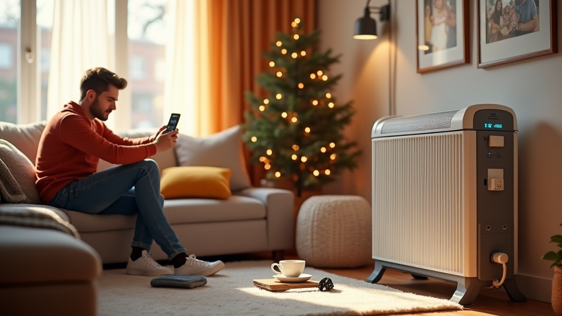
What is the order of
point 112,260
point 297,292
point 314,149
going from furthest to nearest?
1. point 314,149
2. point 112,260
3. point 297,292

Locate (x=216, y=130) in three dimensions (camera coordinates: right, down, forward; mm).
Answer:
(-490, -211, 4835)

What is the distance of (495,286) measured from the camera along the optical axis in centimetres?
277

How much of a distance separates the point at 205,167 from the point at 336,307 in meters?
1.77

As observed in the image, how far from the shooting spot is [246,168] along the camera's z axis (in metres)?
4.96

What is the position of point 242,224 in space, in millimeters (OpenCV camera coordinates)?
(-234, 408, 3868)

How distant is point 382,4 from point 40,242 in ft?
10.2

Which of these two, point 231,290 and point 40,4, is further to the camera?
point 40,4

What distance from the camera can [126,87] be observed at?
462 centimetres

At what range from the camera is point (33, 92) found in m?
4.32

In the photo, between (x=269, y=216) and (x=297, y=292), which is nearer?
(x=297, y=292)

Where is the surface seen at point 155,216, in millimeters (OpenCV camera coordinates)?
(-643, 299, 3257)

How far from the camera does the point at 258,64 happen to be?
4.96 metres

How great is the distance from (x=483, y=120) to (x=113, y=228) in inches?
78.6

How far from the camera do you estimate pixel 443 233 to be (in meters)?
2.85

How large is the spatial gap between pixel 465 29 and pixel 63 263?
2.44 m

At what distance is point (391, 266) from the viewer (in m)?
3.24

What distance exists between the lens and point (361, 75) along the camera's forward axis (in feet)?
14.7

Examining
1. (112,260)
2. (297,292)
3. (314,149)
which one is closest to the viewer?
(297,292)

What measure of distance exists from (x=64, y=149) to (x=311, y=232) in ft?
4.89

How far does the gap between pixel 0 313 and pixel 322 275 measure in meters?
1.97

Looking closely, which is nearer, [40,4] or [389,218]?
[389,218]

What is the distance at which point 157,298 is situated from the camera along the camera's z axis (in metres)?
2.66
